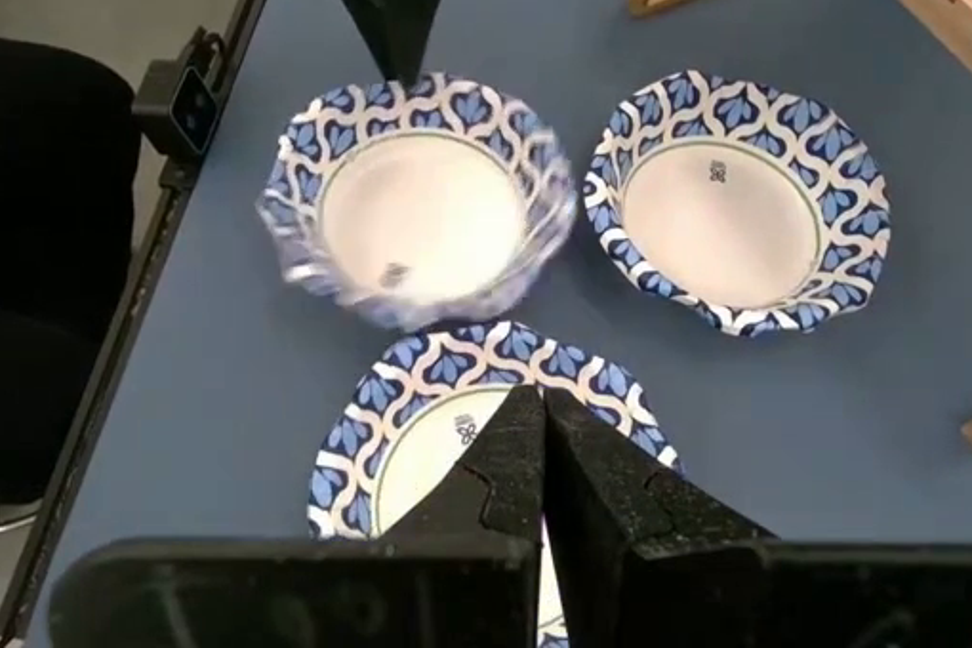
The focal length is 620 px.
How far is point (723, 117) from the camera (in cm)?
39.6
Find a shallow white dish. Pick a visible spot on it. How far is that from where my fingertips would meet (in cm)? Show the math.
Where the fingertips would meet: pixel (546, 408), depth ≈ 10.9 cm
Shallow white dish: pixel (414, 206), depth ≈ 37.9 cm
Ahead = object depth − fingertip depth = 37.9 − 10.9 = 27.0 cm
Right of the fingertips ≈ -5.5 cm
Down from the fingertips ≈ -7.8 cm
Total distance = √(ahead² + right² + down²) = √(27.0² + (-5.5)² + (-7.8)²) = 28.6 cm
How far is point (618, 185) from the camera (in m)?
0.371
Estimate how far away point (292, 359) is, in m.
0.354
